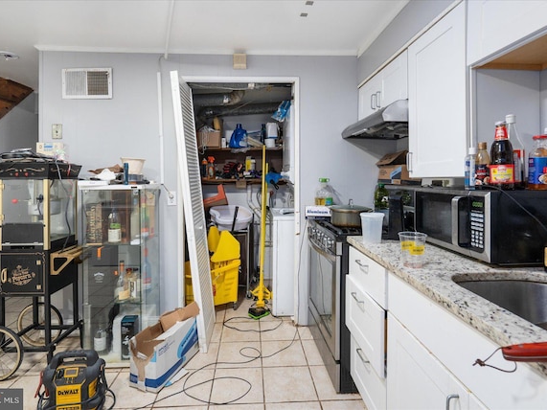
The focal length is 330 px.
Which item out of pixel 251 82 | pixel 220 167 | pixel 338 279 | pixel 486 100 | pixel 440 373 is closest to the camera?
pixel 440 373

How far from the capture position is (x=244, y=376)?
2.12 m

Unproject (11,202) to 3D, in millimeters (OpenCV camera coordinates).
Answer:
(-1742, -16, 2102)

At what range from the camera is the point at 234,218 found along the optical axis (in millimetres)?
3591

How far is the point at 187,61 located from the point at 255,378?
2532 mm

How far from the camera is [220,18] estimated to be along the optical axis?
2.26m

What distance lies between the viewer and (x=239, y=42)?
8.68 ft

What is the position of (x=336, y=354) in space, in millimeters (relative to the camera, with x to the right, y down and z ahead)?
(378, 901, 1967)

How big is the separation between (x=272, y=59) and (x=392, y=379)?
2535 millimetres

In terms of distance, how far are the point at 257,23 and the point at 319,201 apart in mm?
1478

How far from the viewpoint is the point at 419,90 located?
6.10ft

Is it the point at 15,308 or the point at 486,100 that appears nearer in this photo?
the point at 486,100

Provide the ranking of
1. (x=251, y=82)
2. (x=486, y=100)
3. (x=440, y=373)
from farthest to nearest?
1. (x=251, y=82)
2. (x=486, y=100)
3. (x=440, y=373)

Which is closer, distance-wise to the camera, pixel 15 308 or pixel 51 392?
pixel 51 392

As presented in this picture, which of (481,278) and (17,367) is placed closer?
(481,278)

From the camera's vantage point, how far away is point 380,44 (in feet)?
7.85

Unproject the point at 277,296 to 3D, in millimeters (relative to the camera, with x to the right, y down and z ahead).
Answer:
(33, 849, 3022)

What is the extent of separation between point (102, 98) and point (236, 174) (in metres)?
1.63

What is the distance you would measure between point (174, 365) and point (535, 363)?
78.9 inches

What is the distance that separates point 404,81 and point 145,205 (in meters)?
2.05

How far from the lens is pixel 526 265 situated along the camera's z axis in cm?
126

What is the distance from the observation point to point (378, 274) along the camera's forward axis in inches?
59.7

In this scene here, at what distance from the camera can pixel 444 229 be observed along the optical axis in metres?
1.55
